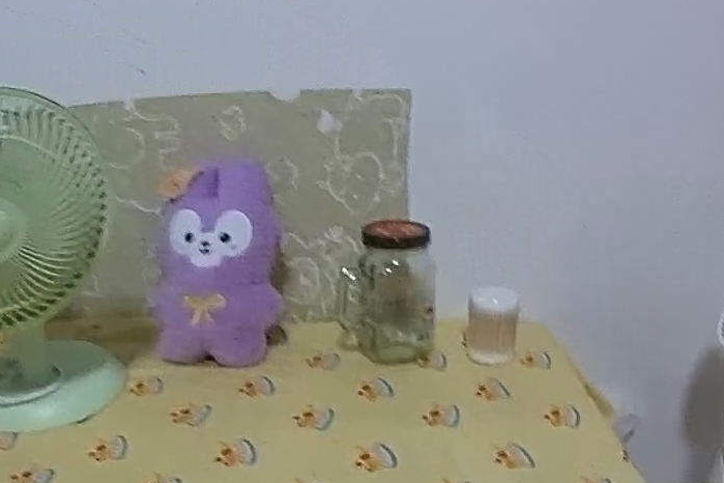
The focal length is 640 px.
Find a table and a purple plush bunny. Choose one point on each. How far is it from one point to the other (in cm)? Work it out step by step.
Table: at (276, 454), depth ≈ 53.8 cm
Purple plush bunny: at (215, 278), depth ≈ 65.7 cm
Gap across the image ≈ 17.5 cm
Depth gap = 65.7 - 53.8 = 11.9 cm
Straight-line distance = sqrt(gap across the image^2 + depth gap^2) = sqrt(17.5^2 + 11.9^2) = 21.2 cm
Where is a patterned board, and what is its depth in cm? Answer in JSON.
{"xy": [327, 174], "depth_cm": 71.8}
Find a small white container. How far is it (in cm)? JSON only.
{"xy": [495, 328], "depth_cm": 66.0}
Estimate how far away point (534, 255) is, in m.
0.75
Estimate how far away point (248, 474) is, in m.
0.51
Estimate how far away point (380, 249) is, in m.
0.64
